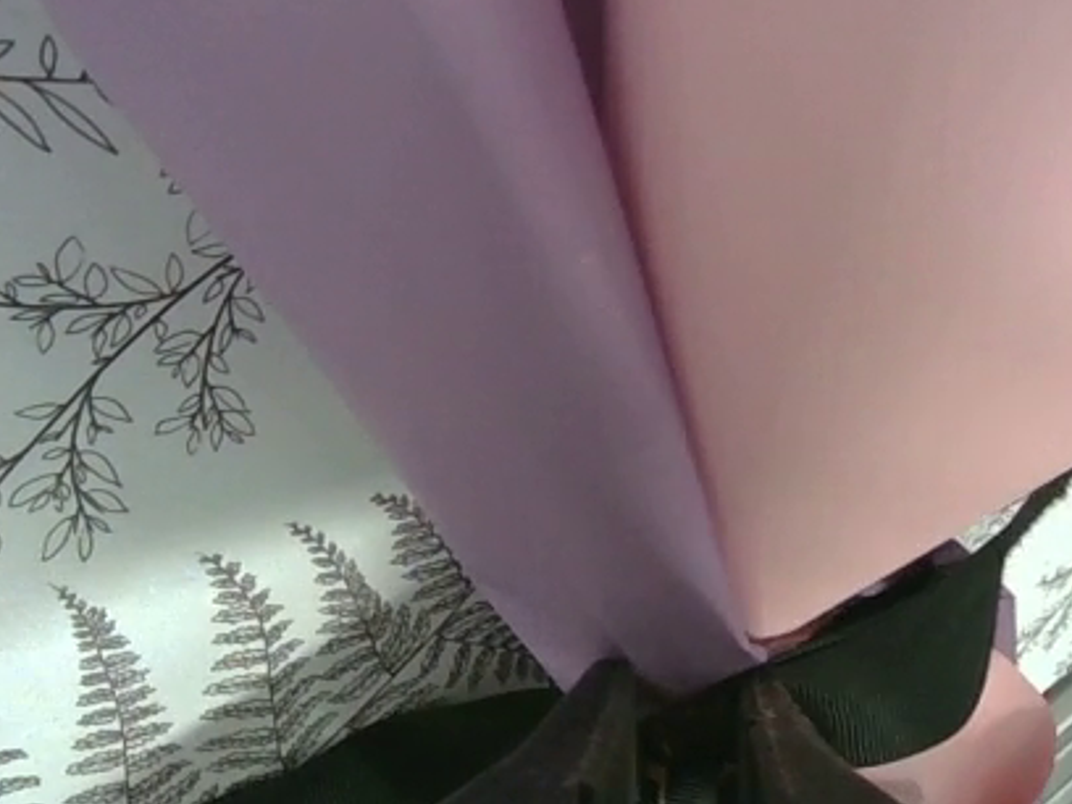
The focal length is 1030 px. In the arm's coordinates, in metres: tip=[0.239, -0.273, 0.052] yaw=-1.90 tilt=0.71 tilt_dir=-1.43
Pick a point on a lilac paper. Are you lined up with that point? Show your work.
Lilac paper: at (361, 95)
Where the gripper would land, going straight down: (684, 688)
Offset right in the picture ≈ -0.036 m
Offset up in the picture ≈ 0.083 m
Picture right, in the arm's axes = (cos(yaw), sin(yaw)) = (cos(-1.90), sin(-1.90)) = (-0.323, -0.946)
Picture up, in the arm's axes = (-sin(yaw), cos(yaw)) = (0.946, -0.323)
Move = offset right · picture right + offset up · picture up = -0.036 · (-0.323, -0.946) + 0.083 · (0.946, -0.323) = (0.090, 0.007) m
Target = tip + move = (0.239, -0.273) + (0.090, 0.007) = (0.329, -0.266) m
Distance to move = √(0.090² + 0.007²) = 0.090 m
Lined up (within 0.02 m)? 0.090 ≥ 0.02, so no
